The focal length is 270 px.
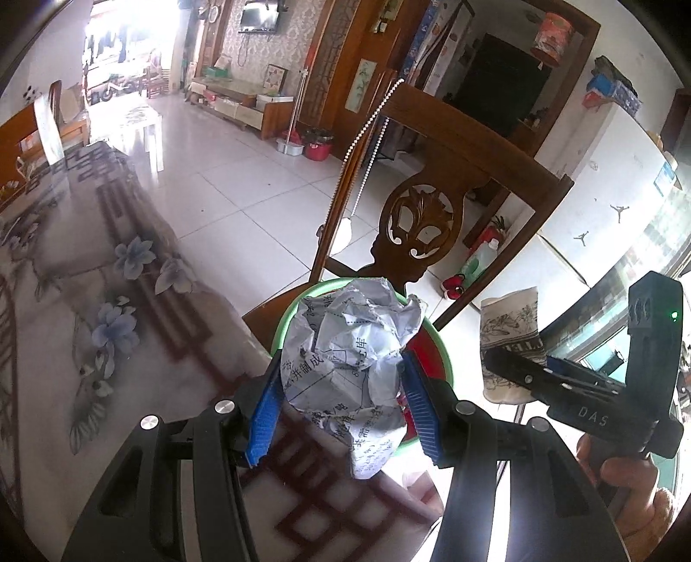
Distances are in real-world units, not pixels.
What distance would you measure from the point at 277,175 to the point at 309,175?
0.799 feet

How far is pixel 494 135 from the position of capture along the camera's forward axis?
35.9 centimetres

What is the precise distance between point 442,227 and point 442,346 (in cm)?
24.9

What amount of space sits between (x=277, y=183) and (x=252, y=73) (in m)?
1.853

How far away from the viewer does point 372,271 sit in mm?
619

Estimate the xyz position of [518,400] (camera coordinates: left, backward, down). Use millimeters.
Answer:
(-121, -146, 77)

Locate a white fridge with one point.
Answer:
(604, 207)

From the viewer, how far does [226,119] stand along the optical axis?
223.7cm

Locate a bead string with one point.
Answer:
[362, 133]

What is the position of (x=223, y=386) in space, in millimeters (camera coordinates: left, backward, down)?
(95, -182, 74)

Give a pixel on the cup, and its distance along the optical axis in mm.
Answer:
(512,342), 149 mm

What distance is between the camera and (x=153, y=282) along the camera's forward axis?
0.213 meters

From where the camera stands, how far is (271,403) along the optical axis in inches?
3.45

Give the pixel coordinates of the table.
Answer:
(86, 303)

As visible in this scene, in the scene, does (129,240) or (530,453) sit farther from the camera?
(129,240)

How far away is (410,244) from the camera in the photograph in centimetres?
54.4

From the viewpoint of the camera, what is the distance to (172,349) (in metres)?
0.185

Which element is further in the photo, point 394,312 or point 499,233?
point 499,233

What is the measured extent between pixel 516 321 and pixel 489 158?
14.93 inches

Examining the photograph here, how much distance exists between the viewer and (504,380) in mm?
157

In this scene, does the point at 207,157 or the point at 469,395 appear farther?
the point at 207,157
